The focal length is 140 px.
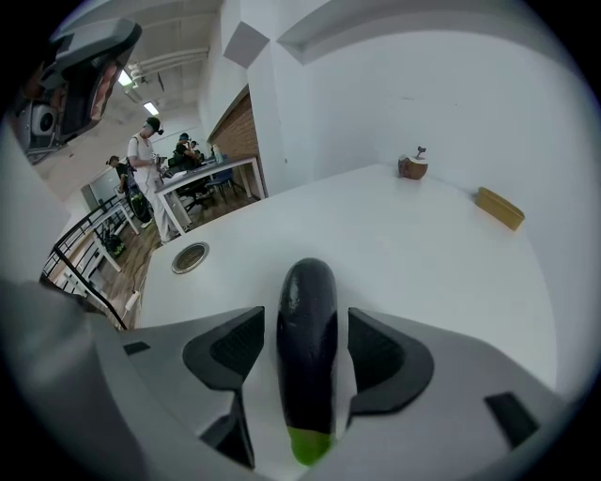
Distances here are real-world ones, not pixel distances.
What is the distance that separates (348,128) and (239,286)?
804mm

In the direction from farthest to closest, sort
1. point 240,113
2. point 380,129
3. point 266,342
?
point 240,113 > point 380,129 > point 266,342

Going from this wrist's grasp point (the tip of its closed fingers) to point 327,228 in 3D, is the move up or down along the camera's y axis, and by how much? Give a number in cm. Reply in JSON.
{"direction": "up", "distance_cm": 6.8}

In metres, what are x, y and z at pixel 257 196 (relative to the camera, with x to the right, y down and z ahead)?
(-0.781, -0.734, 2.373)

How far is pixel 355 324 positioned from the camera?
3.41 inches

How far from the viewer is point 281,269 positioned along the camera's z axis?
0.527ft

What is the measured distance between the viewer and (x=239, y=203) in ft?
8.12

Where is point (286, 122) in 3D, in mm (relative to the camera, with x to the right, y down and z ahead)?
(-89, -677, 689)

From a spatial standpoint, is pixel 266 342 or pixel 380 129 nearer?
pixel 266 342

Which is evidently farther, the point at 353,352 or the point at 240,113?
the point at 240,113

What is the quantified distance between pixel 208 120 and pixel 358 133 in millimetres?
4122

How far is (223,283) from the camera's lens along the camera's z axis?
14.9 cm

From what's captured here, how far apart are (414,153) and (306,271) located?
64.3cm

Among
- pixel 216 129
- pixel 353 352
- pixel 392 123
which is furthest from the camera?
pixel 216 129

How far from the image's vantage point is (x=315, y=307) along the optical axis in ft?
0.32

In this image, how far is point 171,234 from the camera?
171.8cm

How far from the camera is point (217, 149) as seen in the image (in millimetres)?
1374

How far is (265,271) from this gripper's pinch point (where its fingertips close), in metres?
0.07

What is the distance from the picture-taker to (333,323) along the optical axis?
9.7 centimetres

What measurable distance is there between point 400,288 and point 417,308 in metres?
0.03

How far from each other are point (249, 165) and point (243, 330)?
251.5cm

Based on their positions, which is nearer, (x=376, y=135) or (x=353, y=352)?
(x=353, y=352)

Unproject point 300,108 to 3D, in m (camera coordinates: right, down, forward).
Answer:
(-0.007, -0.782, 0.673)

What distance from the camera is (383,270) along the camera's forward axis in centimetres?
14.7

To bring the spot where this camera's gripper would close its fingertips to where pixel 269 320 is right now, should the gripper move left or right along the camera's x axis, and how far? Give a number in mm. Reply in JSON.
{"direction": "left", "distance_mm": 22}

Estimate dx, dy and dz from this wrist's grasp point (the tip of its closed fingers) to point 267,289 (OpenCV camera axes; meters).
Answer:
(-0.029, 0.000, 0.034)

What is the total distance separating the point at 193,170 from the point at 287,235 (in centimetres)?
217.2
